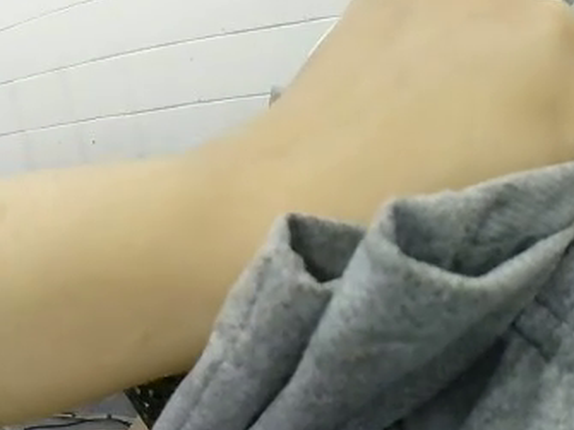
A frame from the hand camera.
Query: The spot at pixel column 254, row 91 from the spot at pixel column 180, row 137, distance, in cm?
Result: 29.2 centimetres
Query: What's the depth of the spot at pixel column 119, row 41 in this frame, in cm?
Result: 187.0 centimetres
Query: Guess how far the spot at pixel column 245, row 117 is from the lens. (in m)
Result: 1.830 metres
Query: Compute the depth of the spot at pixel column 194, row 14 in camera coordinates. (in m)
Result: 1.765 metres
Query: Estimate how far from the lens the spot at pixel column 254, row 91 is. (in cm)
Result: 179.6 centimetres
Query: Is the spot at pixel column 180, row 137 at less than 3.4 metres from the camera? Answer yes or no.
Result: Yes
